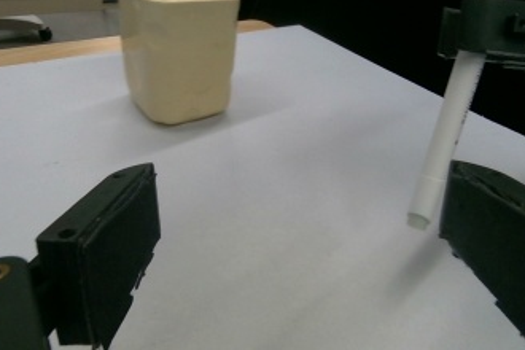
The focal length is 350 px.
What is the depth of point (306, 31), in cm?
57.3
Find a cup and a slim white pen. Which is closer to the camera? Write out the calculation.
Cup: at (178, 8), depth ≈ 24.6 cm
Slim white pen: at (457, 108), depth ≈ 16.5 cm
Compare the depths: 16.5 < 24.6
Closer to the camera: slim white pen
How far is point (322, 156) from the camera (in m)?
0.309
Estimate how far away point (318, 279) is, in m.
0.212
